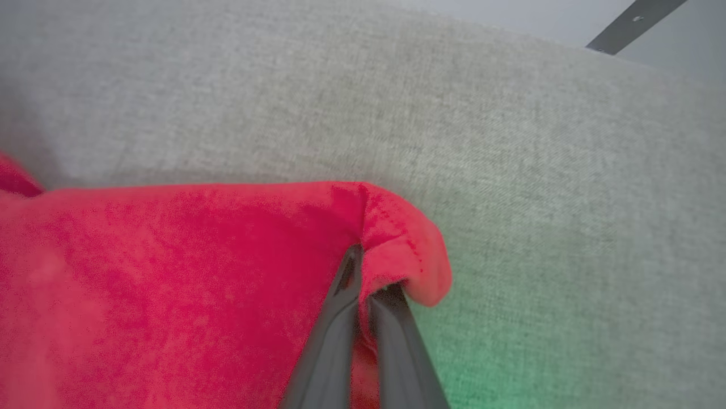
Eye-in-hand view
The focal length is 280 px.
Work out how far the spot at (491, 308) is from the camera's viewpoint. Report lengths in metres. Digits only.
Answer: 0.102
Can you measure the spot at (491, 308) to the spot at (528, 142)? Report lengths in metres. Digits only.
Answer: 0.070
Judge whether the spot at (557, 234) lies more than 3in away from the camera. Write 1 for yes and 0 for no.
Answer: 1
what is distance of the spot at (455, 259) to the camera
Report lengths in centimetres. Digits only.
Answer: 10.6
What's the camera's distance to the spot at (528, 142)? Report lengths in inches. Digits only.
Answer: 4.6
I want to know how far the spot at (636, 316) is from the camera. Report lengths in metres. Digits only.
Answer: 0.100
